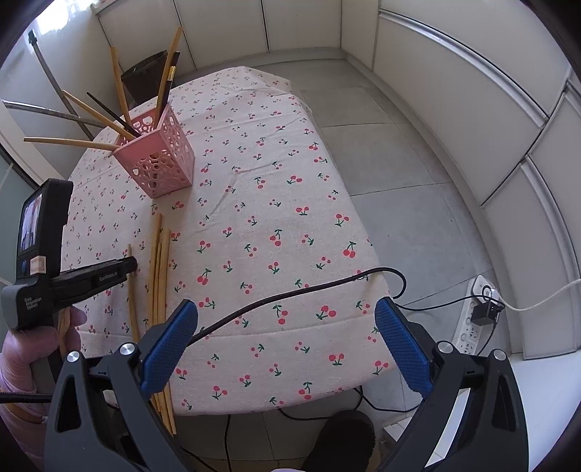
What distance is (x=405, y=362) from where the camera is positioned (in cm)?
7.0

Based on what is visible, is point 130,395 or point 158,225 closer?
point 130,395

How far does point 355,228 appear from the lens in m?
0.23

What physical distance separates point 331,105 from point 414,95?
0.33 meters

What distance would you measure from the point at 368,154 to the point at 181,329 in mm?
682

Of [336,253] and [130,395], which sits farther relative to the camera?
[336,253]

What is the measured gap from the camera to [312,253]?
22.2 cm

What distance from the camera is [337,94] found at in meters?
0.79

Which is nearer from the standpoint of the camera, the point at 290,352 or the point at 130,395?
the point at 130,395

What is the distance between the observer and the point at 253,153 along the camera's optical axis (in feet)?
0.95

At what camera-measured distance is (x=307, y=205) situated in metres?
0.25

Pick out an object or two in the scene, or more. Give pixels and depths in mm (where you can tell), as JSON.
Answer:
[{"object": "single chopstick", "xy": [131, 305], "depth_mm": 210}, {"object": "cherry-print tablecloth", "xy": [272, 182], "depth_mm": 265}, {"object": "power strip", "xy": [469, 336]}, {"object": "black cable", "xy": [291, 293]}]

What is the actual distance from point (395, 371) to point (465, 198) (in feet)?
1.73

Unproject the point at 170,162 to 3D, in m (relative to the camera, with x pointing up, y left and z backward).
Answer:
(0.093, 0.139, -0.229)

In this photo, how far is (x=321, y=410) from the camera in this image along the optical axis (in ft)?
1.17

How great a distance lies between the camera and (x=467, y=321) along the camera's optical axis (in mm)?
365

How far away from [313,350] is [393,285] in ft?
1.14

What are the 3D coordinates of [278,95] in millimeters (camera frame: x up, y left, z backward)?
(274, 15, -361)
